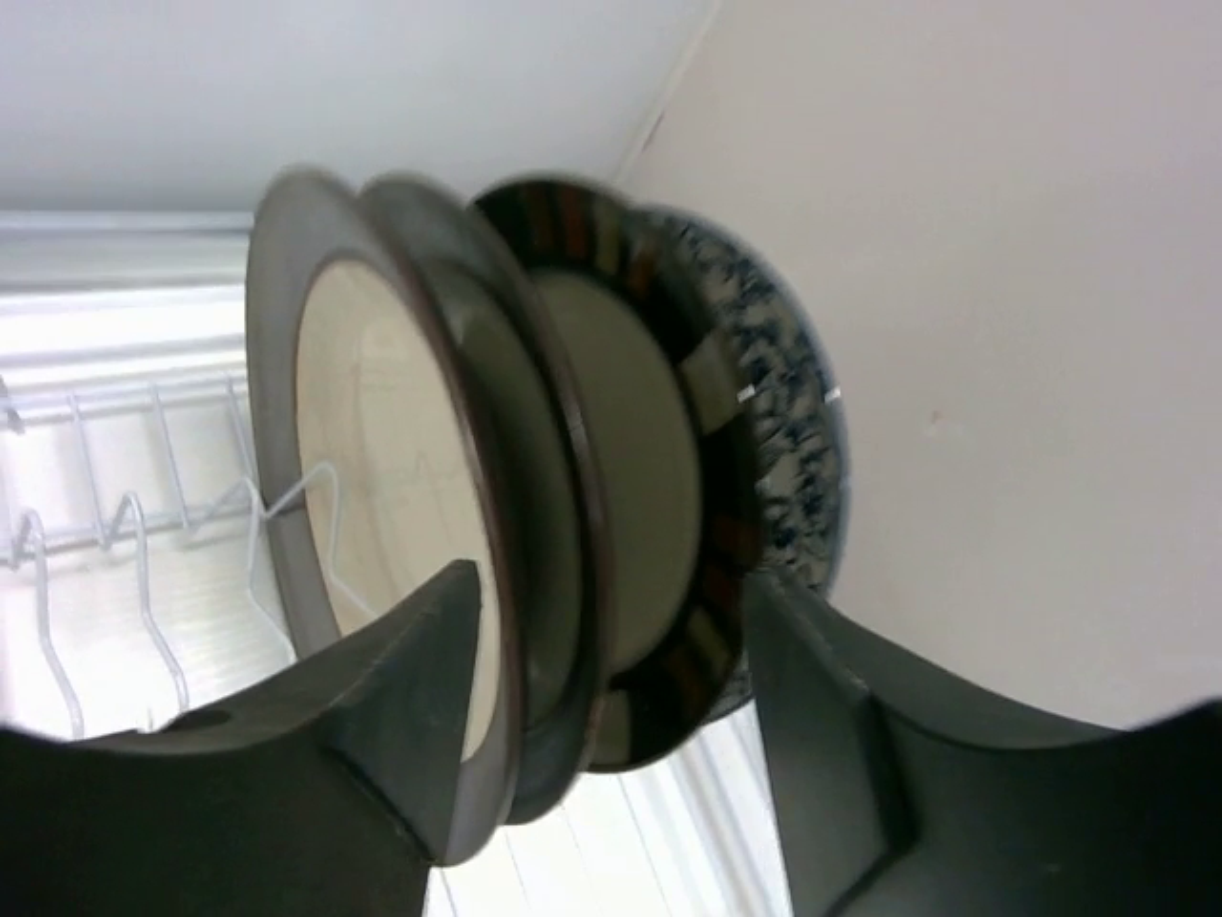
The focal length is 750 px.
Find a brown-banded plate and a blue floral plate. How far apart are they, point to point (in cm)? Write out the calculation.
Brown-banded plate: at (367, 411), depth ≈ 24.3 cm
Blue floral plate: at (795, 402), depth ≈ 26.1 cm
Offset across the image ≈ 14.3 cm
Depth offset = 26.1 - 24.3 = 1.8 cm
Distance = √(offset across the image² + depth offset²) = √(14.3² + 1.8²) = 14.4 cm
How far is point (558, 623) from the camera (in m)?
0.198
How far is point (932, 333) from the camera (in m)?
0.383
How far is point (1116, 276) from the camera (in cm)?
31.2
